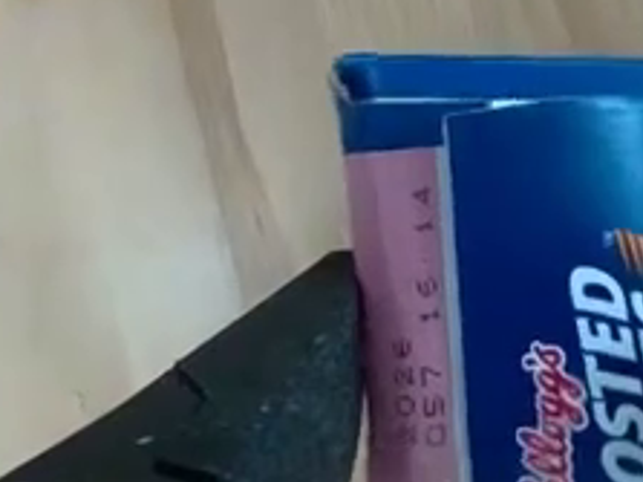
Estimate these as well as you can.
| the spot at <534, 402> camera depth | 9.1 centimeters. |
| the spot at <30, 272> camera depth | 27.2 centimeters. |
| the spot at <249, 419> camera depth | 7.0 centimeters. |
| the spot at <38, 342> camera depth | 27.3 centimeters. |
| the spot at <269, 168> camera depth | 26.4 centimeters. |
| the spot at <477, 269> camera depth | 9.1 centimeters. |
